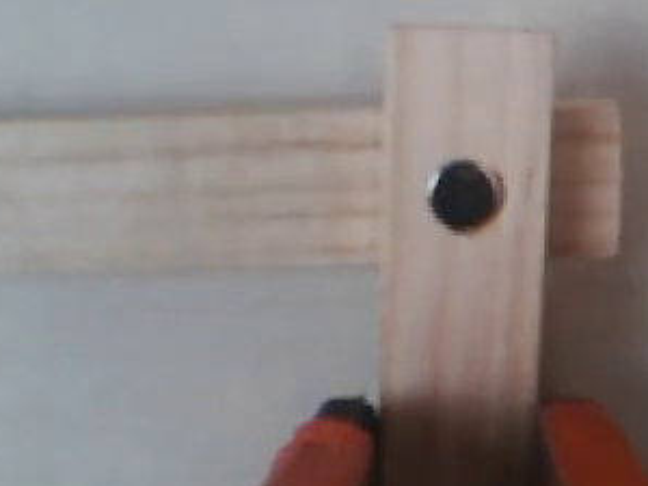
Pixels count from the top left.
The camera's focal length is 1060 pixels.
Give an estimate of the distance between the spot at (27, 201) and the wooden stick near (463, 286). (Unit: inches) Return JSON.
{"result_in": 1.9}
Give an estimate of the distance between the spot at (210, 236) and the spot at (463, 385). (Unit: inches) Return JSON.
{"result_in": 1.3}
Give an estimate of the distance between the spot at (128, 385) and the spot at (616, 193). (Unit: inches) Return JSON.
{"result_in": 2.6}
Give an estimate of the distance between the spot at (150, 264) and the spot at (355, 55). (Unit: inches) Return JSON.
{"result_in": 1.4}
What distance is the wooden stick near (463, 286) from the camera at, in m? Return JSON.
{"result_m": 0.109}
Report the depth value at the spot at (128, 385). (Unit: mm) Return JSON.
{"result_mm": 140}
